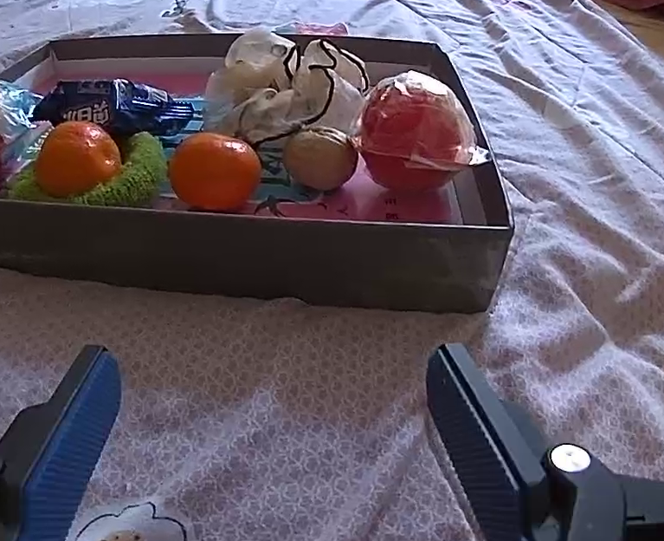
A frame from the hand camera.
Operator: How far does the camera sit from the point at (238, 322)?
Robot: About 18 cm
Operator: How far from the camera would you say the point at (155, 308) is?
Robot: About 19 cm
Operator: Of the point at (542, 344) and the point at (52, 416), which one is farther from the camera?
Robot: The point at (542, 344)
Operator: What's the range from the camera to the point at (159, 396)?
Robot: About 16 cm
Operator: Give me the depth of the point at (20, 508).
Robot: About 6 cm
